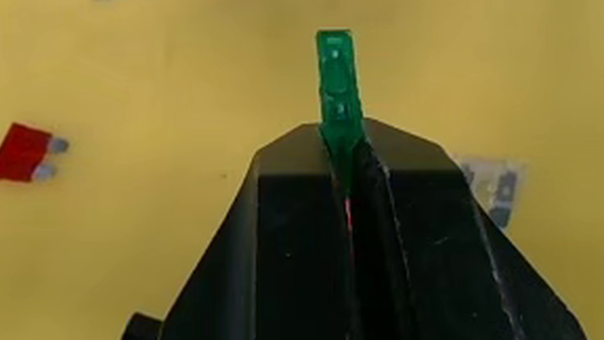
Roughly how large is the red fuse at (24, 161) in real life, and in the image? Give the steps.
Physical size ~ 1.7 cm
Edges: (14, 181), (41, 131)
Size in pixels = sqrt((41 - 14)**2 + (181 - 131)**2) = 57 px
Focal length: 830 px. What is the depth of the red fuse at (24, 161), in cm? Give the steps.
Distance from the camera = focal length * physical size / size in pixels = 830 * 1.7 / 57 = 24.8 cm
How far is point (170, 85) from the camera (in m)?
0.251
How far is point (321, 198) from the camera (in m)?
0.074
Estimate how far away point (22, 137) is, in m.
0.240
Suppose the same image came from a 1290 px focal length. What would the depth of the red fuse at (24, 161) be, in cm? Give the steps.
Distance from the camera = focal length * physical size / size in pixels = 1290 * 1.7 / 57 = 38.5 cm
